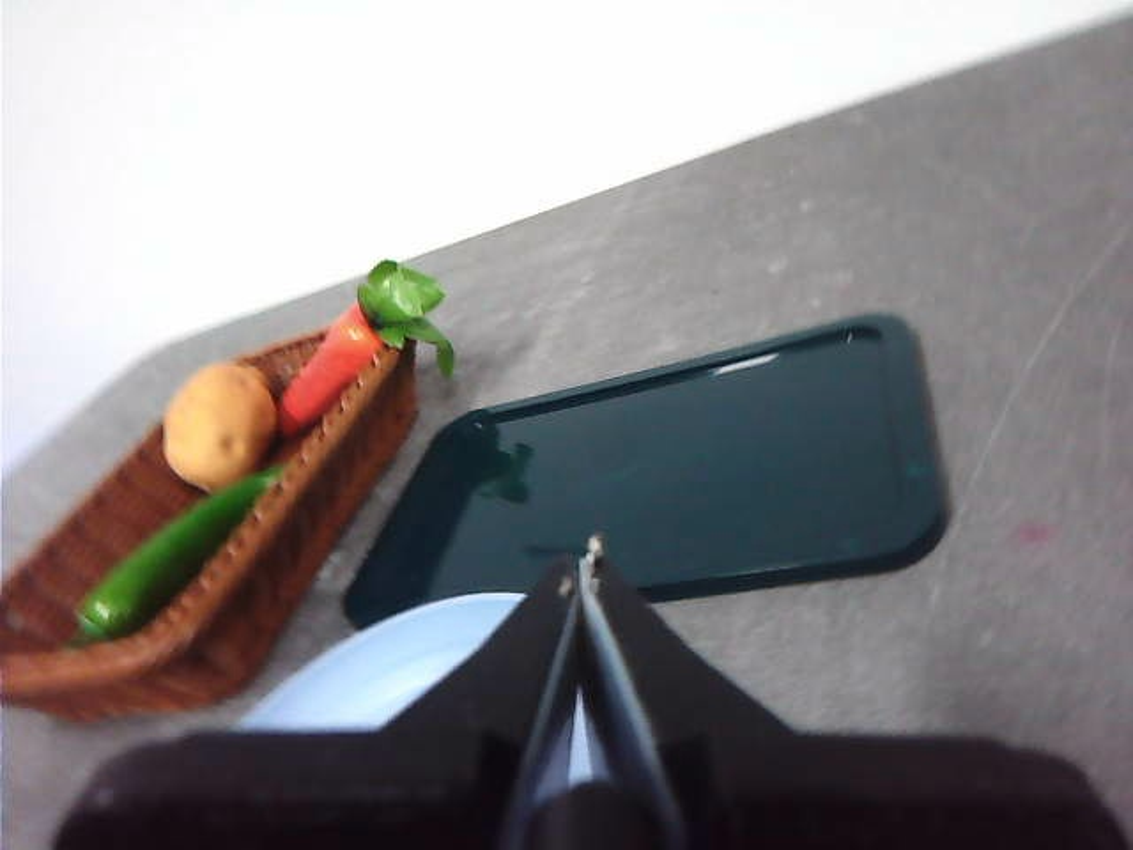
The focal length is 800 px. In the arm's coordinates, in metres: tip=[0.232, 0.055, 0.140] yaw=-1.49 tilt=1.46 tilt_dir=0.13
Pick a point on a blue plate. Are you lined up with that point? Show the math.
Blue plate: pixel (400, 663)
Where the gripper would land if lowered straight down: below the picture
Offset right in the picture ~ -0.128 m
Offset up in the picture ~ 0.145 m
Picture right, in the arm's axes = (cos(yaw), sin(yaw)) = (cos(-1.49), sin(-1.49)) = (0.081, -0.997)
Picture up, in the arm's axes = (-sin(yaw), cos(yaw)) = (0.997, 0.081)
Move = offset right * picture right + offset up * picture up = -0.128 * (0.081, -0.997) + 0.145 * (0.997, 0.081) = (0.134, 0.139) m
New position = tip + move = (0.232, 0.055) + (0.134, 0.139) = (0.366, 0.194) m
Length of the move = sqrt(0.134**2 + 0.139**2) = 0.193 m
Lined up (within 0.02 m)? 0.193 >= 0.02, so no
